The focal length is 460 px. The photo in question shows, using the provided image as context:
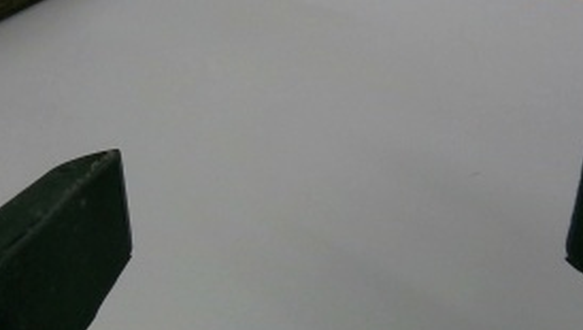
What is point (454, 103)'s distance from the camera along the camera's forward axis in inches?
11.45

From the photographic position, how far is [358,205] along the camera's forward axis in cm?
24.7

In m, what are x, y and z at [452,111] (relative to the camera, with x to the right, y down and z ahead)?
(0.101, -0.033, 0.285)

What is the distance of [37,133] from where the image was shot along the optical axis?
30.8cm

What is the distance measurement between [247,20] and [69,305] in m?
0.334

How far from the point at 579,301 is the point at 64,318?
209 mm

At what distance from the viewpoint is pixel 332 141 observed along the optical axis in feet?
0.914

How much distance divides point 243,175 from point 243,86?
0.081 metres

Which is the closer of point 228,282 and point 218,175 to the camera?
point 228,282

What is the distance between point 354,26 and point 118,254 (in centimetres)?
30.8

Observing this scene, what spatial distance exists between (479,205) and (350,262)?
7.5 cm

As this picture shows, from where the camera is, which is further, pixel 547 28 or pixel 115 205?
pixel 547 28

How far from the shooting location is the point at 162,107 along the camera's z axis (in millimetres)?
314

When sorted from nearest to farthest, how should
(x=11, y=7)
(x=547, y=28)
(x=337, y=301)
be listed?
1. (x=337, y=301)
2. (x=547, y=28)
3. (x=11, y=7)

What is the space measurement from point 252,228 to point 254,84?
0.389 ft

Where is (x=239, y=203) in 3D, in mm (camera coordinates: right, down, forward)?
(-28, 21, 255)

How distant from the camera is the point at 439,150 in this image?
26.6 centimetres

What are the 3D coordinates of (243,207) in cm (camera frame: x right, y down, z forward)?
(-2.6, 2.3, 25.3)

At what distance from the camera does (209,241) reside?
0.241 meters

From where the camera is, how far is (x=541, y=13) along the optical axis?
34.6 cm

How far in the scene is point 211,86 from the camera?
0.324m

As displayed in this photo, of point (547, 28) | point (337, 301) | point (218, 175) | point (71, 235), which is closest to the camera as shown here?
point (71, 235)

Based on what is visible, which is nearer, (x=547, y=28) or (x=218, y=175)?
(x=218, y=175)
